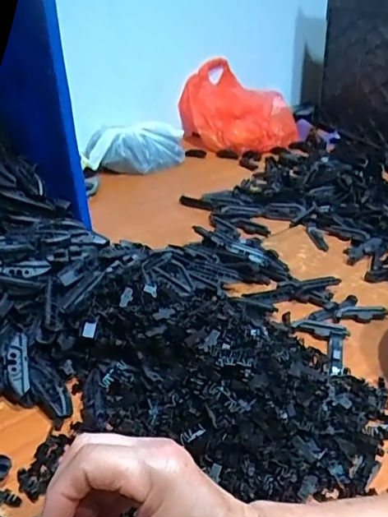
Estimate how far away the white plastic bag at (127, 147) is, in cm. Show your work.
Endpoints: (81, 157), (185, 151)
Physical size ~ 22.6 cm
Size in pixels = sqrt((185 - 81)**2 + (157 - 151)**2) = 104 px
Focal length ~ 480 px
Depth = focal length * physical size / size in pixels = 480 * 22.6 / 104 = 104.3 cm
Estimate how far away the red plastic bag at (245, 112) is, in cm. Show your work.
Endpoints: (177, 108), (290, 108)
Physical size ~ 28.2 cm
Size in pixels = 290 - 177 = 113 px
Depth = focal length * physical size / size in pixels = 480 * 28.2 / 113 = 119.8 cm
